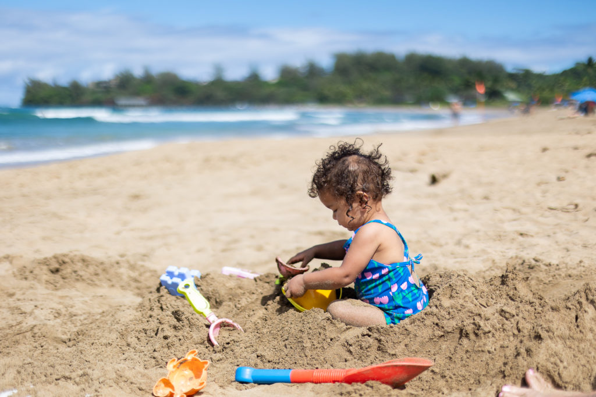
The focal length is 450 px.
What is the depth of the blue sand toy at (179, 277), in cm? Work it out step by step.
Edges: (197, 269), (173, 295)
Actual span ~ 22.1 cm
Apparent span = sqrt((197 - 173)**2 + (295 - 269)**2) = 35 px
Distance = focal length * actual span / apparent span = 450 * 22.1 / 35 = 284.1 cm
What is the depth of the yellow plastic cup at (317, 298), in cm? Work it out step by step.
Edges: (287, 298), (338, 297)
Actual span ~ 27.6 cm
Apparent span = sqrt((338 - 287)**2 + (298 - 297)**2) = 51 px
Distance = focal length * actual span / apparent span = 450 * 27.6 / 51 = 243.5 cm
